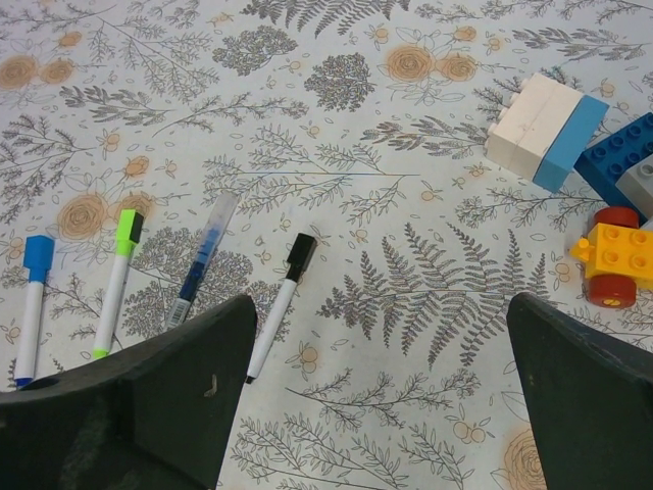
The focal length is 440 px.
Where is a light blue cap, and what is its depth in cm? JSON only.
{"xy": [38, 252], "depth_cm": 31.6}
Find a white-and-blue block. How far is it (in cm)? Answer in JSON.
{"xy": [546, 128], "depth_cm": 30.2}
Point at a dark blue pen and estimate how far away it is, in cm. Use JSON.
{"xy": [196, 267], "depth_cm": 30.8}
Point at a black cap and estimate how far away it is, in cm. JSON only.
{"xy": [300, 253], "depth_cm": 30.2}
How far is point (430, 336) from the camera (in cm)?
28.7
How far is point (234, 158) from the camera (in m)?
0.349
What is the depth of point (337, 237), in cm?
31.8
